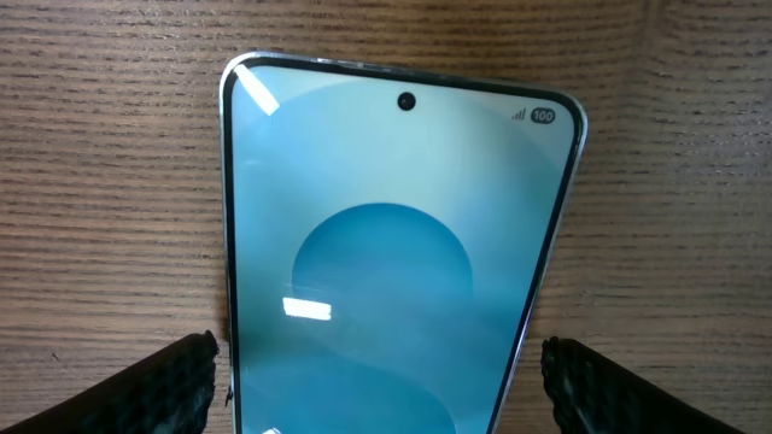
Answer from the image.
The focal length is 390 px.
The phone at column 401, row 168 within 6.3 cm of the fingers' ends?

yes

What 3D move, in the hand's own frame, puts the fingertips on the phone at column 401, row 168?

right by 0.4 cm / up by 4.6 cm / forward by 0.7 cm

